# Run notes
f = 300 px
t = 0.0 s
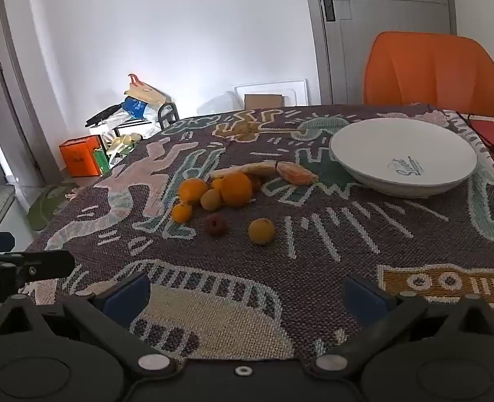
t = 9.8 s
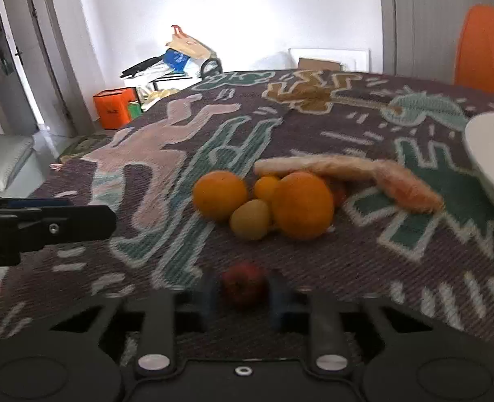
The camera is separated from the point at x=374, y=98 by 0.345 meters.
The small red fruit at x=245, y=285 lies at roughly 0.133 meters from the camera.
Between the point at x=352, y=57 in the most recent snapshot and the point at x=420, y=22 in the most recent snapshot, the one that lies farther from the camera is the point at x=352, y=57 in the most recent snapshot.
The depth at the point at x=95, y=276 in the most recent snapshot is 0.190 meters.
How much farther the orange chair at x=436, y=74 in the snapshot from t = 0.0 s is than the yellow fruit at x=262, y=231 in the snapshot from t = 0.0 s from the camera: 0.418 meters.
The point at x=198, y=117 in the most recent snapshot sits 0.386 meters from the camera.
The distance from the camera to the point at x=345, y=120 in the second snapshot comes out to 0.313 meters.
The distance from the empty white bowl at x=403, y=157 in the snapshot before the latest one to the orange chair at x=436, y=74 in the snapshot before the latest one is 0.571 meters.
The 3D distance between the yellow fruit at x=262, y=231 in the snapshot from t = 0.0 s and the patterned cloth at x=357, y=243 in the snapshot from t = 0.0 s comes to 0.097 meters.
